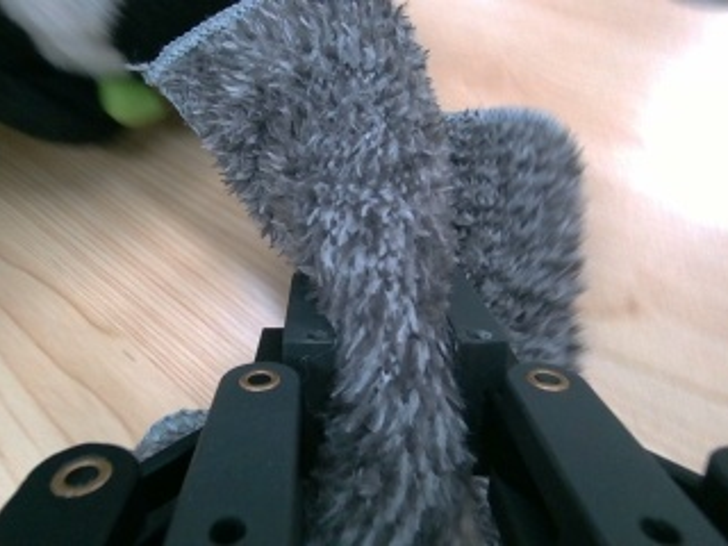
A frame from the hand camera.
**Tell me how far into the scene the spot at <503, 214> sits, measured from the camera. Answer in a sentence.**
The camera sees the spot at <503, 214> at a depth of 123 mm.

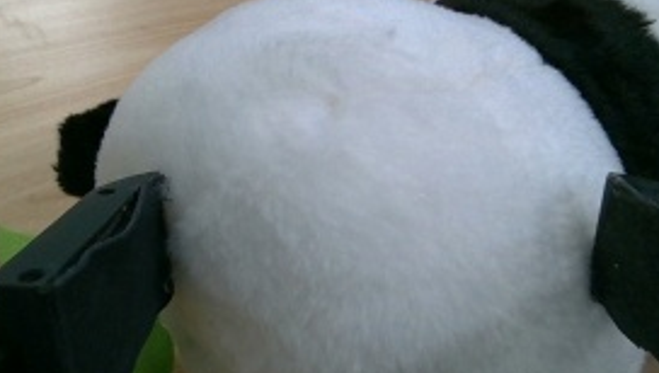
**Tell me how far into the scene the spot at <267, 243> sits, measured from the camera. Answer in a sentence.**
The camera sees the spot at <267, 243> at a depth of 87 mm.

